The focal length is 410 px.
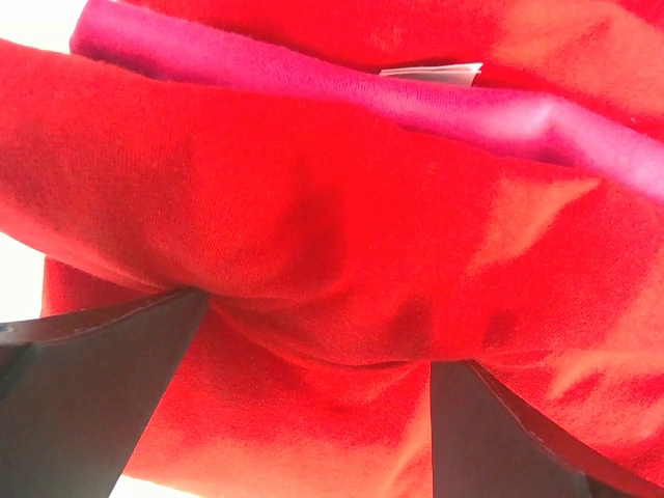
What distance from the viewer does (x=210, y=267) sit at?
0.127m

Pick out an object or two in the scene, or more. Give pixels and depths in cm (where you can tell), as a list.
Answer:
- purple collar band (311, 78)
- small white label (431, 73): 13.7 cm

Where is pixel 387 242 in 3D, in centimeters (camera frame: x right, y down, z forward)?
(1.5, -0.3, 12.6)

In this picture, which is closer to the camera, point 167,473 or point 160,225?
point 160,225

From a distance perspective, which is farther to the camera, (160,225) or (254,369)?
(254,369)

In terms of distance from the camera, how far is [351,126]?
120mm

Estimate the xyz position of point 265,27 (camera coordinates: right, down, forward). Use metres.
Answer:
(-0.024, -0.072, 0.132)

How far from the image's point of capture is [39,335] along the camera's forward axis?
79mm

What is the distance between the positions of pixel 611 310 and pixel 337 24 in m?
0.126

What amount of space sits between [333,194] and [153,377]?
7.7cm

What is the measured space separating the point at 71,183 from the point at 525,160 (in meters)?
0.138

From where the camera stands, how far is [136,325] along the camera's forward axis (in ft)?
0.343

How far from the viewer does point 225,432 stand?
0.159m

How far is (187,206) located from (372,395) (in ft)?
0.330

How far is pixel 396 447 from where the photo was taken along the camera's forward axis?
0.167 m

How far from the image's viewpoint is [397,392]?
162mm

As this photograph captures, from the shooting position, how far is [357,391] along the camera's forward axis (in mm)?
160

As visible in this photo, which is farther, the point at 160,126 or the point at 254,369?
the point at 254,369
